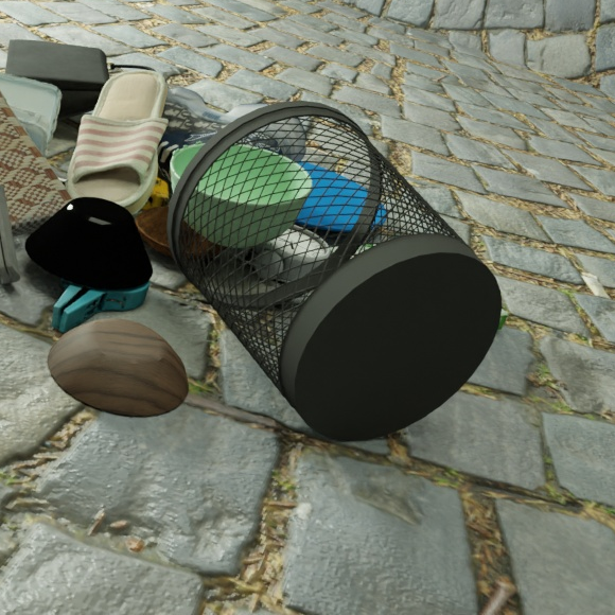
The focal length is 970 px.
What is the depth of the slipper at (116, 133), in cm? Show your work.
Edge pixels: (140, 69), (107, 200)
Physical size across the line of sight ≈ 15.6 cm
Size in pixels = √((140 − 107)² + (200 − 69)²) = 135 px
Distance from the camera = focal length × physical size / size in pixels = 970 × 15.6 / 135 = 112.1 cm
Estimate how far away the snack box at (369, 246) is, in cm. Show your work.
Edge pixels: (365, 243), (507, 321)
Physical size across the line of sight ≈ 18.1 cm
Size in pixels = √((507 − 365)² + (321 − 243)²) = 162 px
Distance from the camera = focal length × physical size / size in pixels = 970 × 18.1 / 162 = 108.4 cm
